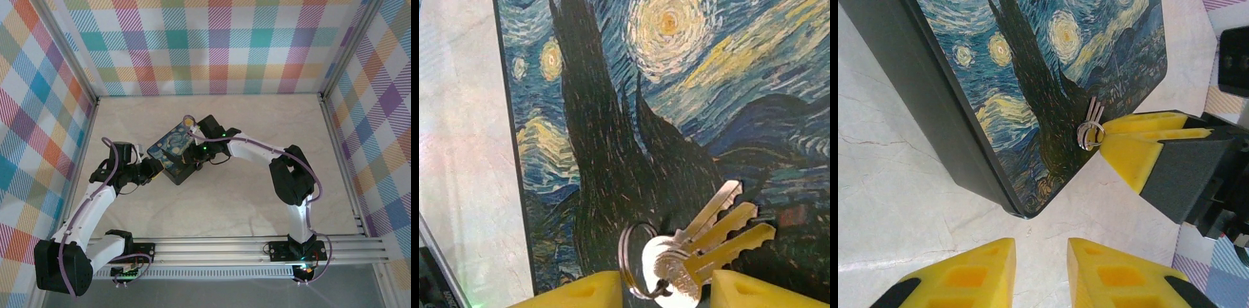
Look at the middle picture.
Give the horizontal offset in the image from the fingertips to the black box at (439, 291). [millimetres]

231 mm left.

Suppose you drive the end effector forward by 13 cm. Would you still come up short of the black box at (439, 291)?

Yes.

